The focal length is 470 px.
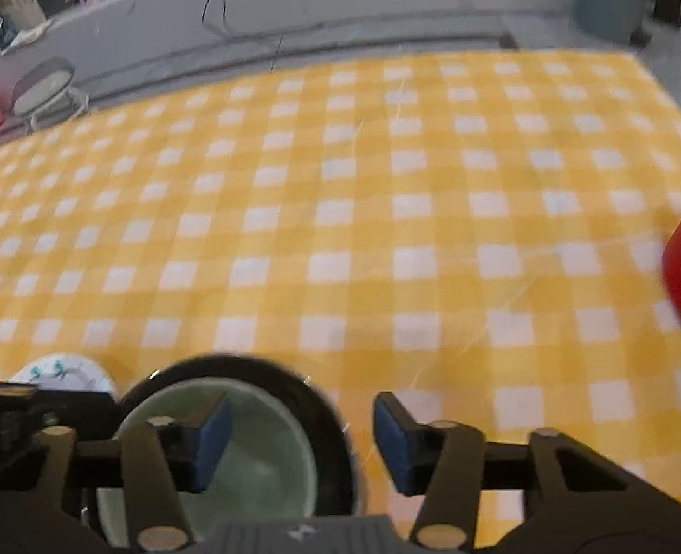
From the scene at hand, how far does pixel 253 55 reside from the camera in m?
1.505

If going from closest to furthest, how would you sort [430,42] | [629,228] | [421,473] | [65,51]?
[421,473] → [629,228] → [430,42] → [65,51]

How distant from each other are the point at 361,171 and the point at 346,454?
290 millimetres

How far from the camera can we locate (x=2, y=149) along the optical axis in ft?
2.047

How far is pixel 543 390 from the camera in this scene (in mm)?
272

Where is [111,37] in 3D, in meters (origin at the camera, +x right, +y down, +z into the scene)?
(-0.886, -0.960, 1.554)

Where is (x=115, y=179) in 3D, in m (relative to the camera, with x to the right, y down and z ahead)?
(-0.249, -0.110, 0.481)

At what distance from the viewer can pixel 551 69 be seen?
486 mm

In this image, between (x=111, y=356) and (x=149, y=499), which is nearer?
(x=149, y=499)

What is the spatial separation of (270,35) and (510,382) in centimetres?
165.3

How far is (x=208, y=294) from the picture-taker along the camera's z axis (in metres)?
0.361

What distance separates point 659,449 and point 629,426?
26 mm

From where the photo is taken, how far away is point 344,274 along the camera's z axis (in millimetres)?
352

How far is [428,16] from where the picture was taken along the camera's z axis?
1.494 metres

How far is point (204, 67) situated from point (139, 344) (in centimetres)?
145.9

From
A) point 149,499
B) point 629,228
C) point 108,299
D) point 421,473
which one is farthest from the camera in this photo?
point 108,299

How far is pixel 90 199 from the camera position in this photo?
471mm

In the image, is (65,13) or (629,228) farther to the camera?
(65,13)

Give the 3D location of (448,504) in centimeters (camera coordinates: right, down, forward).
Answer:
(1.7, 3.5, 6.6)

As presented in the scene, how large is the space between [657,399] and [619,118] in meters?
0.308

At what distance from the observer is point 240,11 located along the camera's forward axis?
150.4 cm

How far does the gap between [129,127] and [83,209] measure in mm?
149
